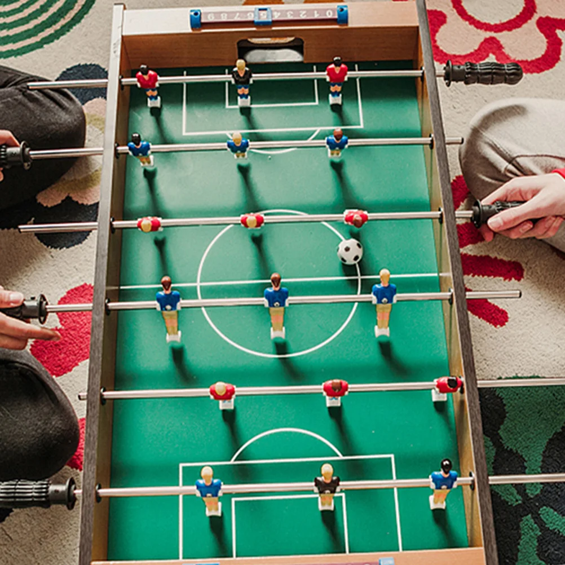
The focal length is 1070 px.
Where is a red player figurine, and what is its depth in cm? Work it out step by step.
Pixel: (336, 79)
Edges: (334, 103), (337, 57)
Size in pixels = sqrt((337 - 334)^2 + (103 - 57)^2) = 46 px
Physical size ≈ 5.0 cm
Depth = focal length * physical size / size in pixels = 1070 * 5.0 / 46 = 116.3 cm
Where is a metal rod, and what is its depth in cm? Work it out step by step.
Pixel: (290, 300)
Edges: (49, 307), (520, 294)
Size in pixels = sqrt((520 - 49)^2 + (307 - 294)^2) = 471 px
Physical size ≈ 45.9 cm
Depth = focal length * physical size / size in pixels = 1070 * 45.9 / 471 = 104.3 cm
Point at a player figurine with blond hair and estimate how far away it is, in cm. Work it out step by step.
Pixel: (383, 302)
Edges: (382, 335), (385, 269)
Size in pixels = sqrt((385 - 382)^2 + (335 - 269)^2) = 66 px
Physical size ≈ 6.4 cm
Depth = focal length * physical size / size in pixels = 1070 * 6.4 / 66 = 103.8 cm
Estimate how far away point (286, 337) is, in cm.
106.6
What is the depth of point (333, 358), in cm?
105.7
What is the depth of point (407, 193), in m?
1.13
